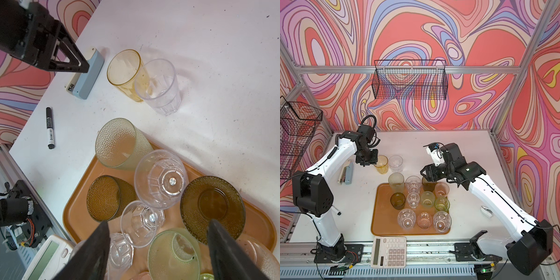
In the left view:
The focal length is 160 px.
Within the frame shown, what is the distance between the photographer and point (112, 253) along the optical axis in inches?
12.75

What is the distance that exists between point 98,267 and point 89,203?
0.228 m

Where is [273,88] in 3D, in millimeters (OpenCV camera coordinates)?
(254, -91, 271)

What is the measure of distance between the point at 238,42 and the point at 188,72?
0.398ft

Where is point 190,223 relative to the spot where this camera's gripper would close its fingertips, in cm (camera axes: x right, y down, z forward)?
(5.7, 5.1, 10.1)

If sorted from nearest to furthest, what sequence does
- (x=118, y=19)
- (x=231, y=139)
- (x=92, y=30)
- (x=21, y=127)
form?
(x=231, y=139), (x=118, y=19), (x=92, y=30), (x=21, y=127)

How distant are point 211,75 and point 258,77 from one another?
9.0 cm

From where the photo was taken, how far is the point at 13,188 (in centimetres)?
52.3

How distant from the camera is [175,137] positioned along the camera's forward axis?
33.7 cm

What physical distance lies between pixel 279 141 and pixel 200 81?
0.189 metres

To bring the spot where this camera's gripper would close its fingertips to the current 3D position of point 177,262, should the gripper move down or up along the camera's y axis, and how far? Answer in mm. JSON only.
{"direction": "down", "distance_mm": 152}

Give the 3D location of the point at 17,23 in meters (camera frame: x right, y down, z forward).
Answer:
(-0.147, -0.134, 0.207)

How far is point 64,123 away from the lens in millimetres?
519

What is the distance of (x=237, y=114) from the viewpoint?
290 mm

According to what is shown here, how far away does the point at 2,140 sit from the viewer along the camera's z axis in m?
0.649

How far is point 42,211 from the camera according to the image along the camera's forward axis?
45.1 centimetres

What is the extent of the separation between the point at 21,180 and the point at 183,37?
616 millimetres

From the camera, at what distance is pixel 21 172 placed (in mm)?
546

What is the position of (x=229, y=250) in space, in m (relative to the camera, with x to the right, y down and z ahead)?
(0.039, 0.045, 0.064)

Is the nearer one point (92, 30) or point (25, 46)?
point (25, 46)

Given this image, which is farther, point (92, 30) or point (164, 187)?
point (92, 30)

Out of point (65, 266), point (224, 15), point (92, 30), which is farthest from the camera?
point (92, 30)

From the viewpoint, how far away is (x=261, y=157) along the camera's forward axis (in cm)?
25.4

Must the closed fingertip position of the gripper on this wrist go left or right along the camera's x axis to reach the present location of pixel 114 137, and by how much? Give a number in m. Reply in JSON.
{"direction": "left", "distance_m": 0.052}

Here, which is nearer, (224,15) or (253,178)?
(253,178)

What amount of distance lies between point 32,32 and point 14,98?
527 millimetres

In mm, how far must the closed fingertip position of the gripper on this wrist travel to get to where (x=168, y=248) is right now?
233
